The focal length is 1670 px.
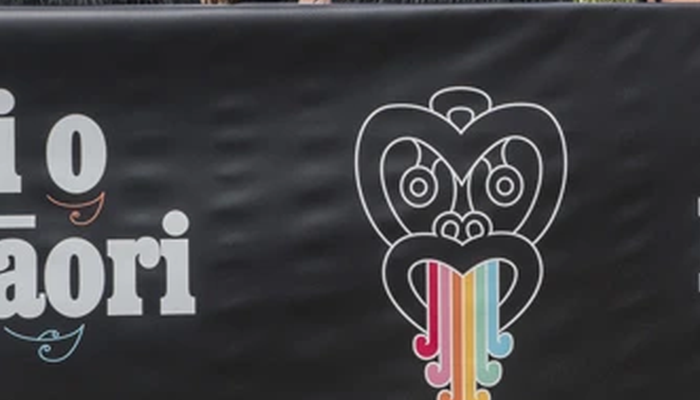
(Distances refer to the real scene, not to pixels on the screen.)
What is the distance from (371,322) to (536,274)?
334 millimetres

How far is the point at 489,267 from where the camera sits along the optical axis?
3249 mm

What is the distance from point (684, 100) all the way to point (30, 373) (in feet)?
4.46

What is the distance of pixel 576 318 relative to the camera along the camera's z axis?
3.24 m

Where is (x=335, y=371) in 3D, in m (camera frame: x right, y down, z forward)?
(-0.03, 0.33, 3.24)

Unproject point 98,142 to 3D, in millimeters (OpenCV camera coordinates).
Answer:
(-479, -110, 3237)

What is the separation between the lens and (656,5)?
10.5 ft

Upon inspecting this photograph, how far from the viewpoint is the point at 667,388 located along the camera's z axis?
10.6 ft

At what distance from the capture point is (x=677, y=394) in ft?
10.6

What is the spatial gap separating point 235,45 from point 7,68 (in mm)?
433

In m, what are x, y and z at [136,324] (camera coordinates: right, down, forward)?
(-0.40, 0.24, 3.23)

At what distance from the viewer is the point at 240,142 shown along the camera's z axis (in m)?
3.24

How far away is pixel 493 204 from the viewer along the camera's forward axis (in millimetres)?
3247

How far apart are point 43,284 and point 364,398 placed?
65cm

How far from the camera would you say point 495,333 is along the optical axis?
3238 mm

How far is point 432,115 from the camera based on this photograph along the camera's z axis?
325 centimetres

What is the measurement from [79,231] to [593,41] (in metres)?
1.06

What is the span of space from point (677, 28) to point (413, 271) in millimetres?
706
